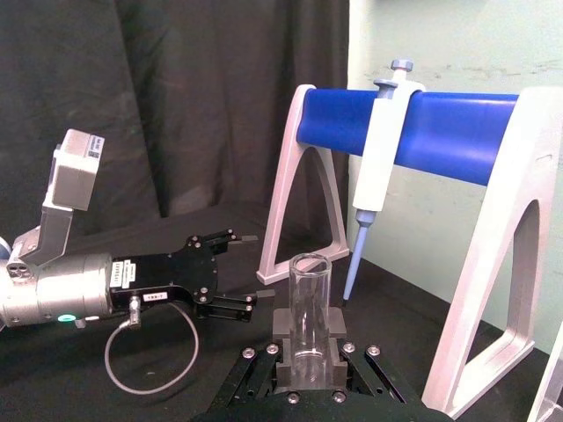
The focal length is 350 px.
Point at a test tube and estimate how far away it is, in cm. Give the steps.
Position in the image: (305, 378)
Opposite edges: (290, 321), (327, 321)
Span in the image = 327 - 290 = 37 px
Actual span ~ 1.5 cm
Depth = focal length * actual span / span in the image = 350 * 1.5 / 37 = 14.2 cm
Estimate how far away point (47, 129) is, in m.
0.61
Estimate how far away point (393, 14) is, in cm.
72.6
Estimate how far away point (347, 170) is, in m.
0.91
